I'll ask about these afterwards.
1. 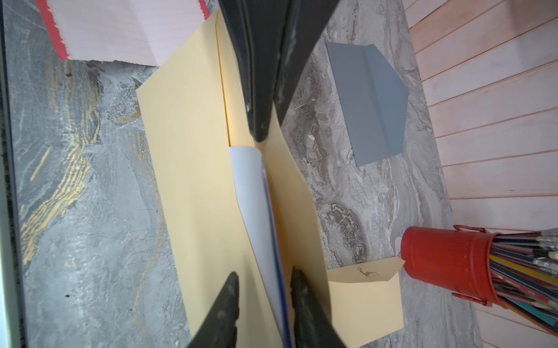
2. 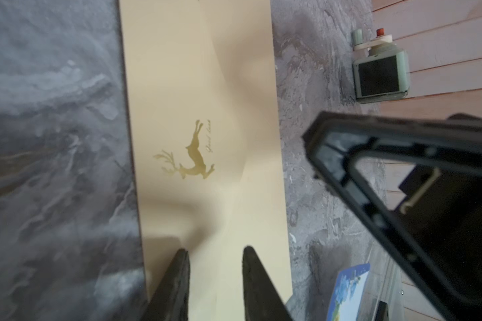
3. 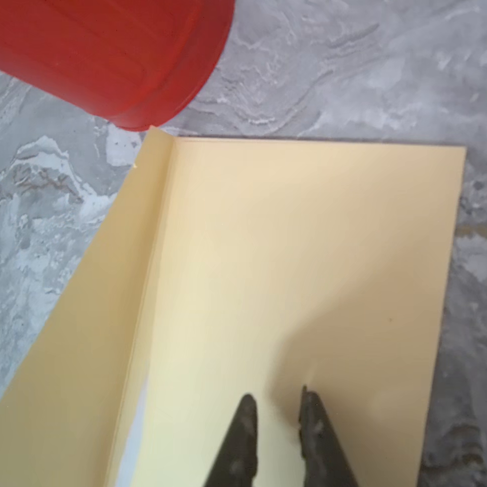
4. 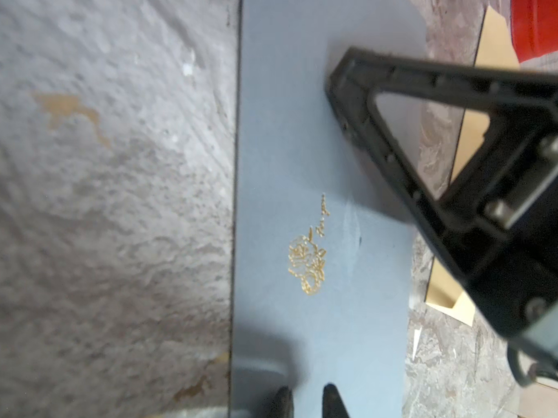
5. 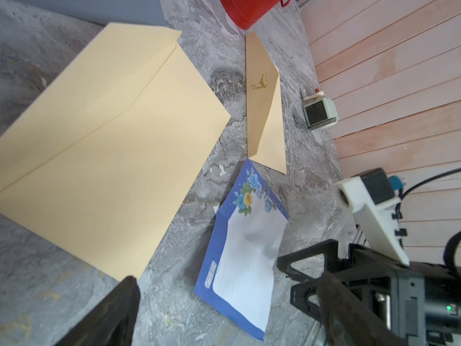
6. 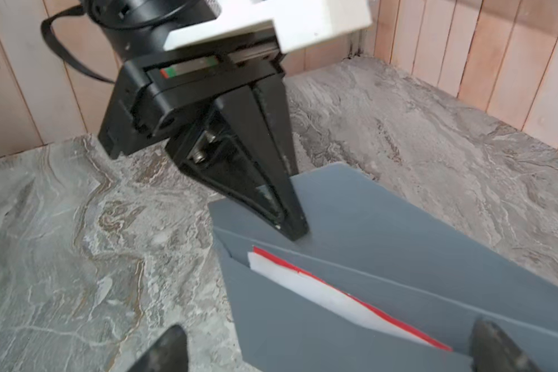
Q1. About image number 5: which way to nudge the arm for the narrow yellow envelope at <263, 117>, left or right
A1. Looks like right.

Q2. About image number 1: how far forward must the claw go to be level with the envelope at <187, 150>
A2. Estimated 3.2 inches.

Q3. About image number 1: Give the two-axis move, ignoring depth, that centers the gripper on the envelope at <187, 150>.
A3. That's 2.5 inches to the left and 1.3 inches up.

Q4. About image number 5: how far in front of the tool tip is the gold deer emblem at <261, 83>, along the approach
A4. 10.8 inches along the approach axis.

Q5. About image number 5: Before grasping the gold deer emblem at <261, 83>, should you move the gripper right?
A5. Yes.

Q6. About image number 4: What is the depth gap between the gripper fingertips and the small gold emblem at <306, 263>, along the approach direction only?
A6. Close to 0.9 inches.

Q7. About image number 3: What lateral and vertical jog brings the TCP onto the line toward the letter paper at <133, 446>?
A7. 2.3 inches to the left and 1.7 inches down.

